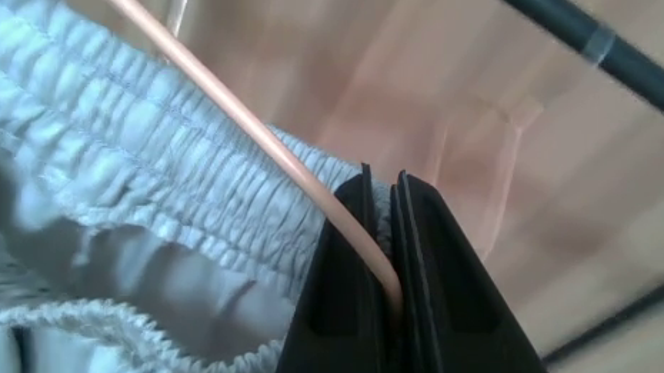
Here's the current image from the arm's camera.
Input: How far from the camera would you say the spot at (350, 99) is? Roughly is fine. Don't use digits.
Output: seventy-three centimetres
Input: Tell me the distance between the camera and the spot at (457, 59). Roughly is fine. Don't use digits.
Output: sixty-five centimetres
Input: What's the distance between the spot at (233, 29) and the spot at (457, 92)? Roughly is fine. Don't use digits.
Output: thirty-four centimetres
